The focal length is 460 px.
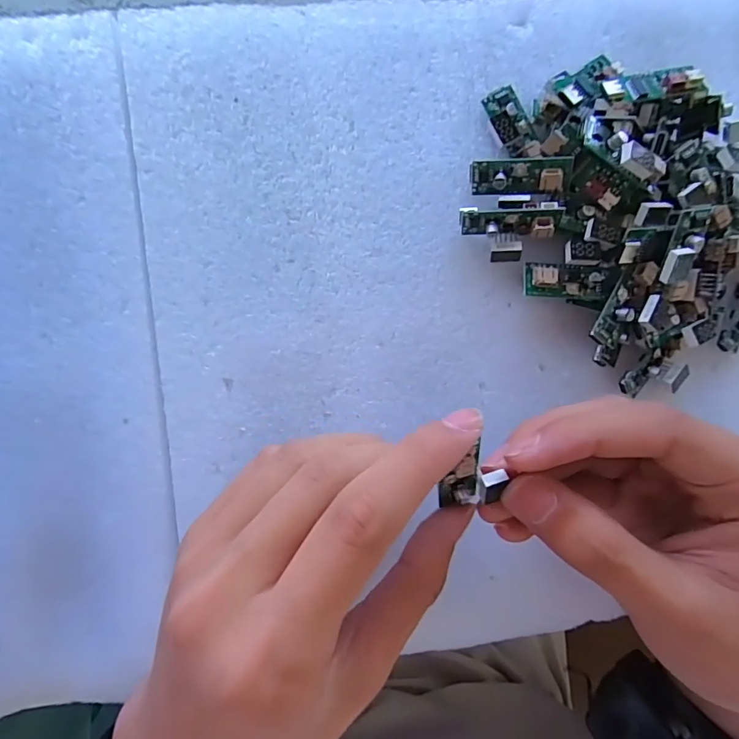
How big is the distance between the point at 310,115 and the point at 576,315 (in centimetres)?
14.0

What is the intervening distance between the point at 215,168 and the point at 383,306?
0.287ft

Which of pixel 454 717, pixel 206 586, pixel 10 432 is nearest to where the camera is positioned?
pixel 206 586

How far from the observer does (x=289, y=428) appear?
18.8 centimetres

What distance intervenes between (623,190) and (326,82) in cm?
12.8

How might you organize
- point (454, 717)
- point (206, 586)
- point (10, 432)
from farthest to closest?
point (454, 717) > point (10, 432) > point (206, 586)

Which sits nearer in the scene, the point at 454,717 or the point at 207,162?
the point at 207,162

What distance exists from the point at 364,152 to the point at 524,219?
0.07 metres

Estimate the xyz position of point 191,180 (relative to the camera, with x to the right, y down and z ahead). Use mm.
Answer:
(-71, -76, 185)

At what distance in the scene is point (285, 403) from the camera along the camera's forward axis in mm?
188

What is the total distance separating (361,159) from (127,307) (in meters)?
0.11

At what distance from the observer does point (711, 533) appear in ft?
0.48

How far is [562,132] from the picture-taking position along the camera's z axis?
0.18 metres

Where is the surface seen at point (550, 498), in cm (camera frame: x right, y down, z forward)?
(5.5, 3.9, 14.1)

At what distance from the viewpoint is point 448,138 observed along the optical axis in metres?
0.20

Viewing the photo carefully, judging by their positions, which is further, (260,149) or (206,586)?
(260,149)

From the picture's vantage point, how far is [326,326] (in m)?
0.19

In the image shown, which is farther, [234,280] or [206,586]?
[234,280]

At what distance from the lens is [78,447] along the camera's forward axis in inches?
7.18

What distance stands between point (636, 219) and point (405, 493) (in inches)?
5.80

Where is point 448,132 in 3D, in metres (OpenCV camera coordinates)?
(0.034, -0.101, 0.197)

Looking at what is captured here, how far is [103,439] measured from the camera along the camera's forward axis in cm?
18.3

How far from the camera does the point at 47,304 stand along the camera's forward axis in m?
0.18
